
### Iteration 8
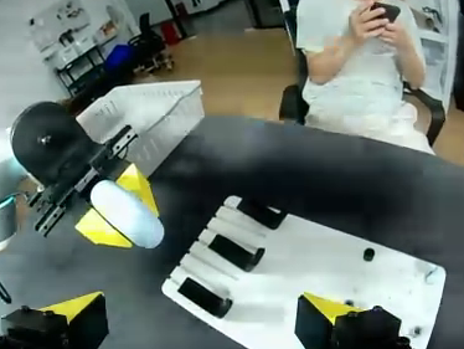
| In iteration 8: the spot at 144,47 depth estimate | 3.10 metres |
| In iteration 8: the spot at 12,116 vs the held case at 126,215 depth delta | 2.63 metres |

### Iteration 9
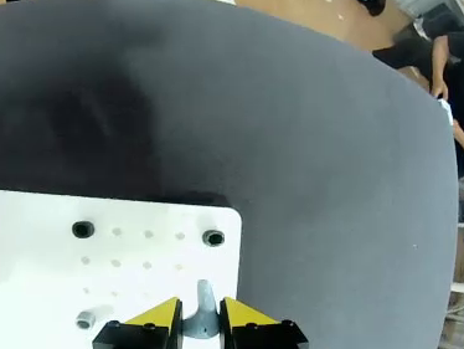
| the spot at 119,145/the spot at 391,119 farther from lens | the spot at 391,119 |

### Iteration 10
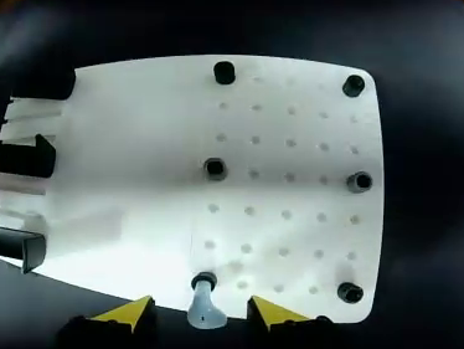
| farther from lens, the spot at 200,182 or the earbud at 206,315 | the spot at 200,182 |
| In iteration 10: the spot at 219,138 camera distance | 0.15 metres |
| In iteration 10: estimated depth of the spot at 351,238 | 0.13 metres |

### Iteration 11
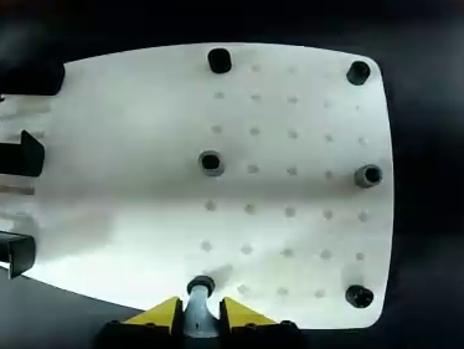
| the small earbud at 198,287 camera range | 0.12 metres |
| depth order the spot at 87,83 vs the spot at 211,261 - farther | the spot at 87,83 |
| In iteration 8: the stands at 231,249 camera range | 0.28 metres |
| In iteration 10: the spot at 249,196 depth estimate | 0.14 metres |
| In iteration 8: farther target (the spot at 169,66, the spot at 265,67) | the spot at 169,66 |
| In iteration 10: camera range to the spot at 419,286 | 0.13 metres |
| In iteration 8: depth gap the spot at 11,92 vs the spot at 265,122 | 2.20 metres |
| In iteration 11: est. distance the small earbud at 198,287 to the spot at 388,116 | 0.15 metres |
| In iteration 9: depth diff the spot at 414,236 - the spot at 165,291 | 0.09 metres |
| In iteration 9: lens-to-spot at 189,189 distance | 0.17 metres |
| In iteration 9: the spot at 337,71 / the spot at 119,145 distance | 0.21 metres |
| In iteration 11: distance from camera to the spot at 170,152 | 0.14 metres |
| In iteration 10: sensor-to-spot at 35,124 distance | 0.16 metres |
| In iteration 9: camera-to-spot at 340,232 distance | 0.21 metres |
